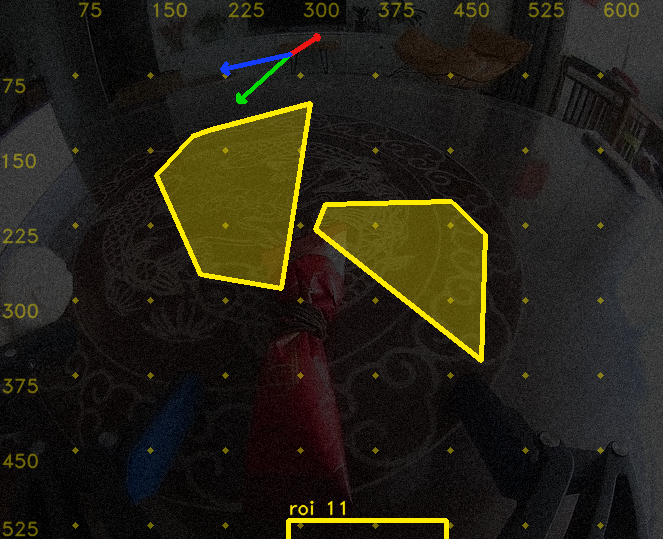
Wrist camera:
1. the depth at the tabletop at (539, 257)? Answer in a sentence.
Relative to the camera, the tabletop at (539, 257) sits at a depth of 16.3 centimeters.
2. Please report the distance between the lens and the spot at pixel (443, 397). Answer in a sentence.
Looking through the camera, the spot at pixel (443, 397) is about 10.9 centimeters away.
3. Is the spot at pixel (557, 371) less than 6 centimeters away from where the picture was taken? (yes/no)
No
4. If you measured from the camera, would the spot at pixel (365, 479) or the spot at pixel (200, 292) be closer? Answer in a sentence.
In this photo, of the spot at pixel (365, 479) and the spot at pixel (200, 292), the one closer to the camera is the spot at pixel (365, 479).
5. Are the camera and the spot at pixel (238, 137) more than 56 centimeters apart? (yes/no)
No
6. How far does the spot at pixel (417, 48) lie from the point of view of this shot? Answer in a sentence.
Along the camera's viewing axis, the spot at pixel (417, 48) is 151.7 centimeters out.
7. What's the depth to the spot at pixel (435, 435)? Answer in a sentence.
The depth at the spot at pixel (435, 435) is 9.9 centimeters.
